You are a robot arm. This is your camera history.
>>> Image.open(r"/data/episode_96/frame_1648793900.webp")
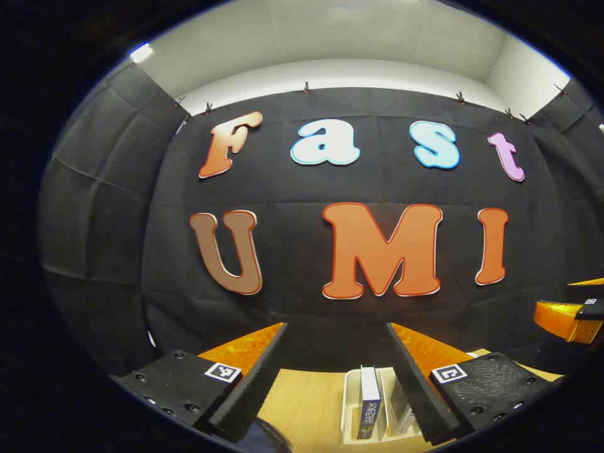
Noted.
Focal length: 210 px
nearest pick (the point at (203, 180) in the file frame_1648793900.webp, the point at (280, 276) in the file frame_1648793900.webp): The point at (280, 276) in the file frame_1648793900.webp
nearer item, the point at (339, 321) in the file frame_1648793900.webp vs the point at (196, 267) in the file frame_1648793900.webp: The point at (339, 321) in the file frame_1648793900.webp
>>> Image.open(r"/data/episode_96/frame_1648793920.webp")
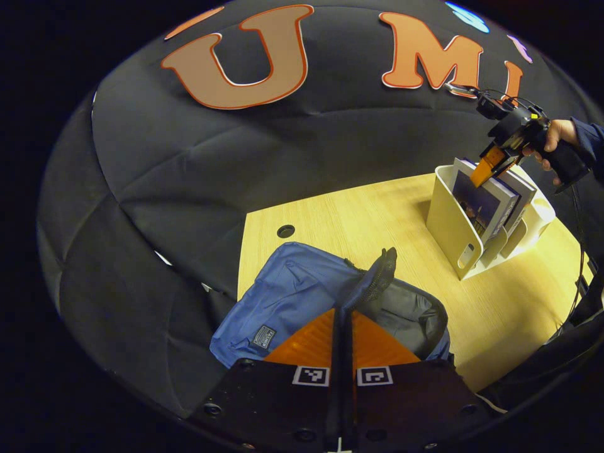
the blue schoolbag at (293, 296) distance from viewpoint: 35 cm
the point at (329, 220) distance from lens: 62 cm
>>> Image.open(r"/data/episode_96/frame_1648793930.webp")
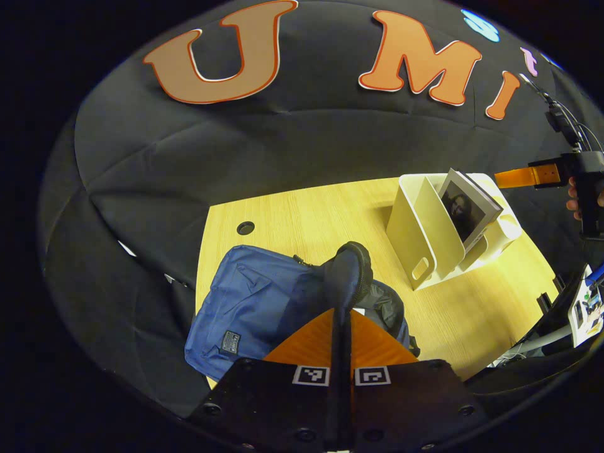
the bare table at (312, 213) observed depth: 63 cm
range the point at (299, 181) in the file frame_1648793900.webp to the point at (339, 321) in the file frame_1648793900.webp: 53 cm
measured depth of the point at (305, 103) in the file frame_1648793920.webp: 41 cm
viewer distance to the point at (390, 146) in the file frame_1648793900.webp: 58 cm
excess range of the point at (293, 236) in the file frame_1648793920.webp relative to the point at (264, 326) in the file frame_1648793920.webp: 30 cm
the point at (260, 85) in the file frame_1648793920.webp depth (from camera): 35 cm
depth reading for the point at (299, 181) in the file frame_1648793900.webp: 64 cm
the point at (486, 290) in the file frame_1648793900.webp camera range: 44 cm
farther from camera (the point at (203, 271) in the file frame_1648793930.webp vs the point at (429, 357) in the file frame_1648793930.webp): The point at (203, 271) in the file frame_1648793930.webp
